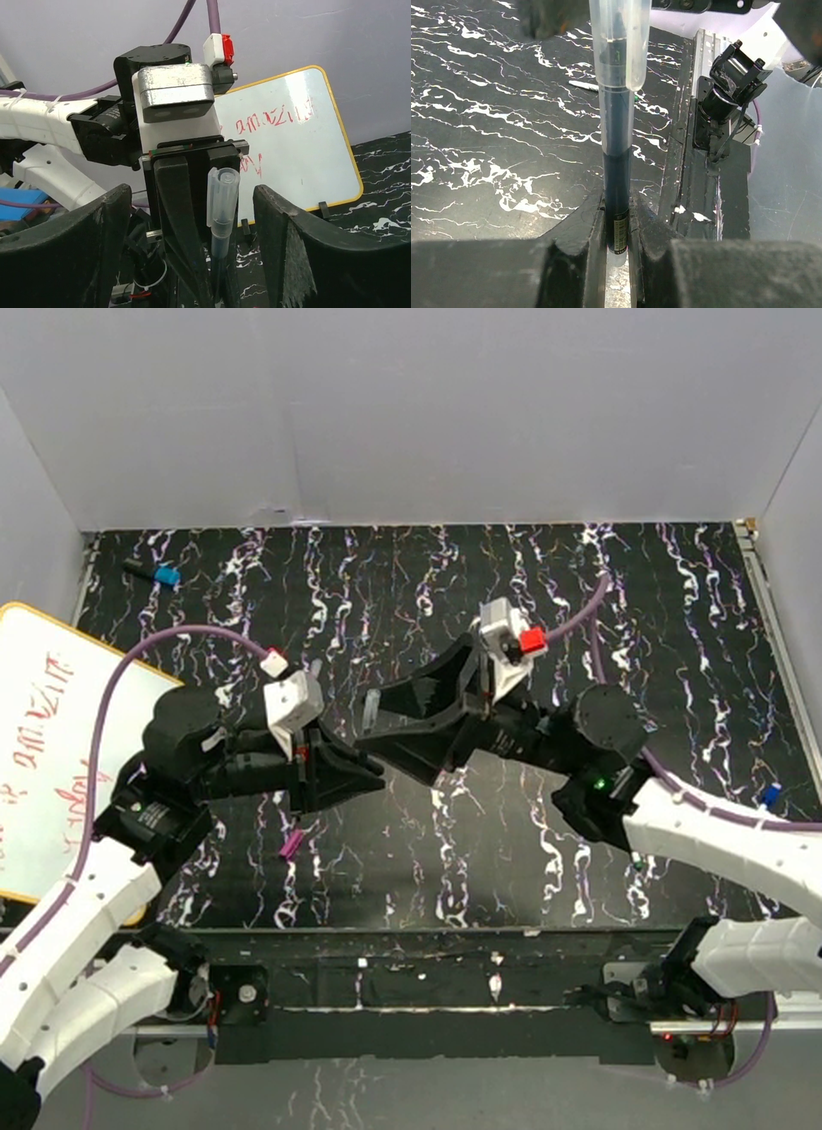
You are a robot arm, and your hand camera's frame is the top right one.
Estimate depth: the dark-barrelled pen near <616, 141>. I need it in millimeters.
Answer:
about 88 millimeters
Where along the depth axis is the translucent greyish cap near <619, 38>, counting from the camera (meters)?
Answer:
about 0.069 meters
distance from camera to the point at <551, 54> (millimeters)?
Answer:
about 546 millimeters
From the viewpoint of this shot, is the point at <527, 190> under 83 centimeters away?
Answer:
yes
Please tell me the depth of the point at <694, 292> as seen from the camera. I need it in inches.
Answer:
about 1.2 inches
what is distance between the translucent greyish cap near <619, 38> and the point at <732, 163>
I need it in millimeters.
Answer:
about 477 millimeters
